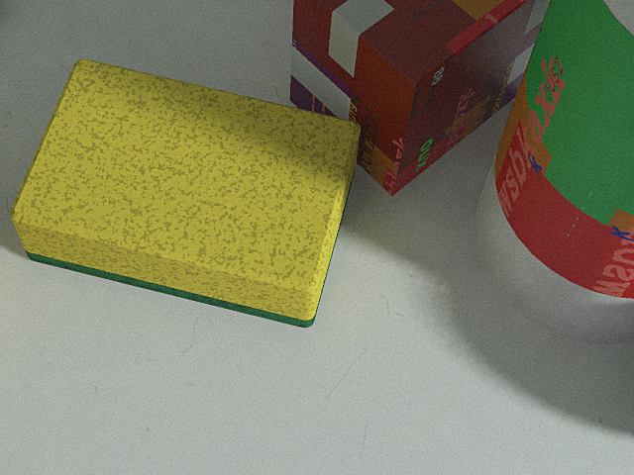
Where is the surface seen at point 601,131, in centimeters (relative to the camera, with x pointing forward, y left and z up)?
(29.3, -7.6, 2.9)

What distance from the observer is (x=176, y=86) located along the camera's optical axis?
1.296 ft

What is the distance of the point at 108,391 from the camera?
0.38m

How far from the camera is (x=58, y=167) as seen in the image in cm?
37.7

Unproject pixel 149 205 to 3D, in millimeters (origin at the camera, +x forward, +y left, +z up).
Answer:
(372, 57, 11)

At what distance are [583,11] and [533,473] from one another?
0.544 ft

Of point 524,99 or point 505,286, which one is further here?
point 505,286

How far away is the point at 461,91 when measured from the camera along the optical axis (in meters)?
0.39

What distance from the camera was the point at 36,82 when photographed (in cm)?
43.4

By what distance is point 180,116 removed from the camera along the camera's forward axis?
389 millimetres

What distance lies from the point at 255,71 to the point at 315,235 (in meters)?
0.10

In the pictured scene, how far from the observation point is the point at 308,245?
36.8cm

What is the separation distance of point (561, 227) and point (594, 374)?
2.92 inches

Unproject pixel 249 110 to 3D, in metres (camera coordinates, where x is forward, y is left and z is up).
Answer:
(0.392, 0.024, 0.046)

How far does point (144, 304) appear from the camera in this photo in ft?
1.29

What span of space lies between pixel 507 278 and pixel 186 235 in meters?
0.11

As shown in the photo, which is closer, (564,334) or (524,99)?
(524,99)

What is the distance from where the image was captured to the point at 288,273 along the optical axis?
363 mm

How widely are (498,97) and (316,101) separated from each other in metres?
0.07
